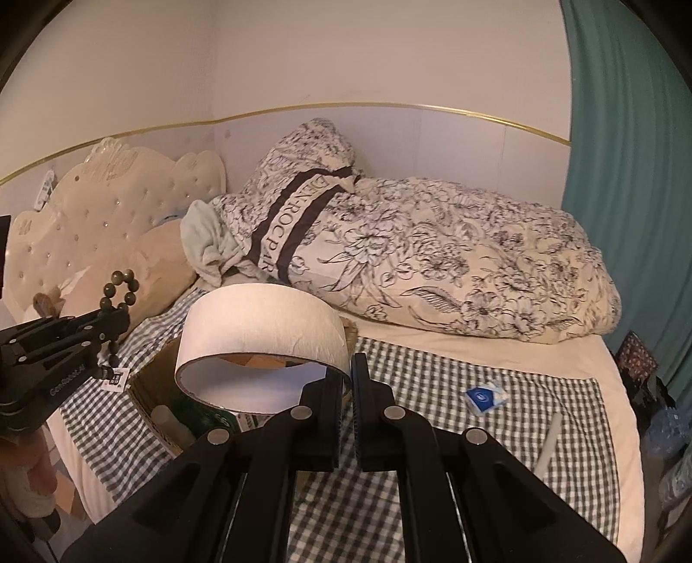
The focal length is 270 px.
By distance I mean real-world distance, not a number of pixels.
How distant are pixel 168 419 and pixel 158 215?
4.332 feet

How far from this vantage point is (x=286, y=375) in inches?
6.02

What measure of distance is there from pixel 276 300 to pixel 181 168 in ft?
5.363

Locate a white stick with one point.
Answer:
(549, 442)

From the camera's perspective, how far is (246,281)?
30.19 inches

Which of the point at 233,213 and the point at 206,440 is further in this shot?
the point at 233,213

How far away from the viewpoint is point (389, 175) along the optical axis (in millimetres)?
1186

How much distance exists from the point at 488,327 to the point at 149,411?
2.109 feet

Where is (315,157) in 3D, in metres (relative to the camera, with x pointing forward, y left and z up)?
(0.803, 0.100, 0.441)

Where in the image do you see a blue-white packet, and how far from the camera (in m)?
[485, 397], 0.395 m

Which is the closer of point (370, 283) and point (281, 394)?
point (281, 394)

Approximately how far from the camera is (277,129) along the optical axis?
1.281m

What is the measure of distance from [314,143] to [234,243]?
0.473m

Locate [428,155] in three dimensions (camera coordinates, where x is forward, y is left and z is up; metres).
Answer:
(1.064, -0.380, 0.618)

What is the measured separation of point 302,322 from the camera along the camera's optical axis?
10.3cm

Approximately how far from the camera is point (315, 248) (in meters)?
0.596

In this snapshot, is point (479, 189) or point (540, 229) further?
point (479, 189)

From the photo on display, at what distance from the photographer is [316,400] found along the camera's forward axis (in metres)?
0.093

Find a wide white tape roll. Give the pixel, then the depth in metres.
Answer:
(260, 329), 0.093 metres

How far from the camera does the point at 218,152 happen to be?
4.942 ft

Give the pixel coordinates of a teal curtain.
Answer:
(627, 173)
